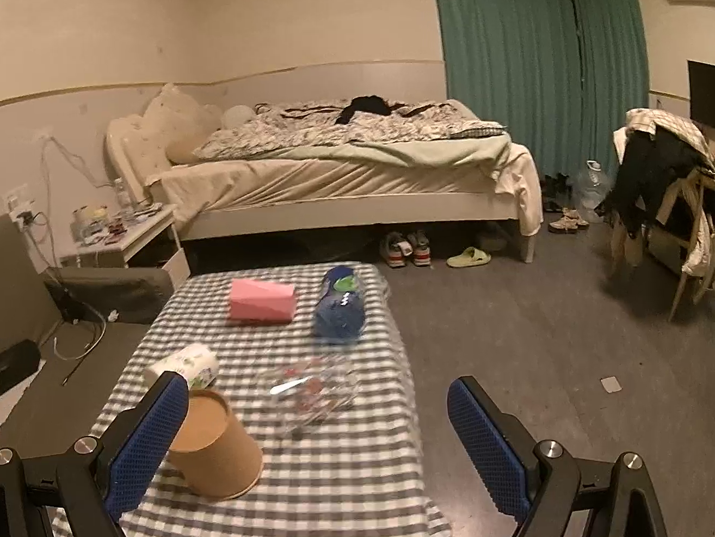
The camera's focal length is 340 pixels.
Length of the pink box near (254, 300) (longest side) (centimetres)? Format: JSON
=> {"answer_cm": 10.0}
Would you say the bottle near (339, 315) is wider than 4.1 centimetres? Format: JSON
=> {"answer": true}
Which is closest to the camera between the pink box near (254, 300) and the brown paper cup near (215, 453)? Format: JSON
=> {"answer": "brown paper cup"}
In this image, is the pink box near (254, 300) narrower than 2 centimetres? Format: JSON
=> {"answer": false}
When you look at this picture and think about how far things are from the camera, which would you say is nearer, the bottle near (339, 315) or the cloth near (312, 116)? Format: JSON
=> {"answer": "bottle"}
